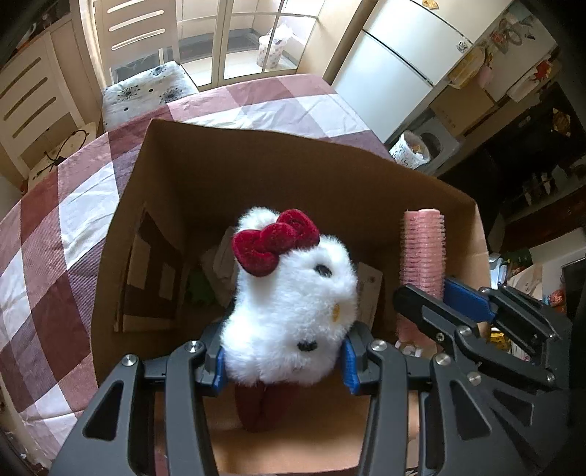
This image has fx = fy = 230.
Looking at pixel [160, 250] and pixel [343, 74], the camera sits closer to pixel [160, 250].
Looking at pixel [194, 290] and pixel [129, 351], the camera sits closer to pixel [129, 351].
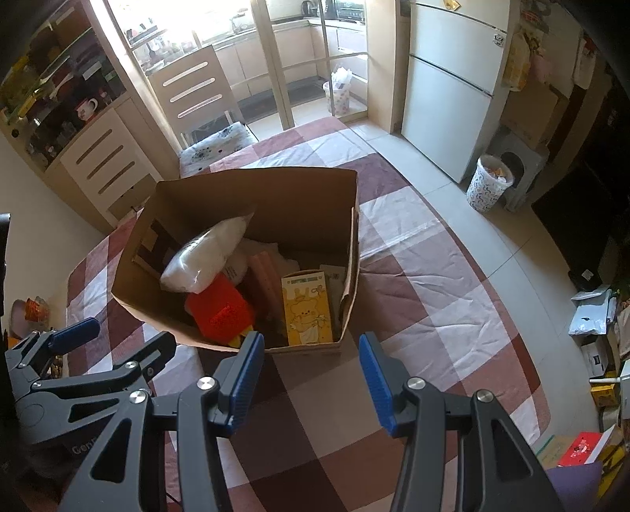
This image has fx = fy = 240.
Looking at pixel [354, 160] and pixel [139, 371], the camera sits closer to pixel [139, 371].
Looking at pixel [412, 256] and pixel [223, 102], the camera sits closer to pixel [412, 256].
